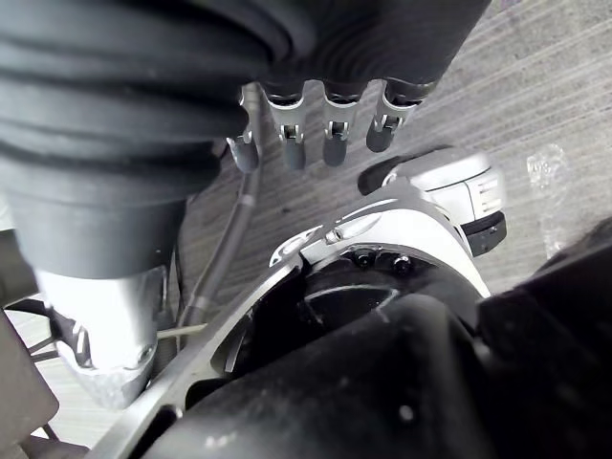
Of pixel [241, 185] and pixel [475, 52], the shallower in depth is pixel [475, 52].
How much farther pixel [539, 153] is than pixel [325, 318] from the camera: 37.9cm.
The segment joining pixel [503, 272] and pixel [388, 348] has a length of 65.6cm.
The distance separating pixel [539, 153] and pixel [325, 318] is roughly 58.7cm.
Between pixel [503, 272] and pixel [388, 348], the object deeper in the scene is pixel [503, 272].
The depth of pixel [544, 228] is 52.6cm.
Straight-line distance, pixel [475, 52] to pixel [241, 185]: 55.0cm.
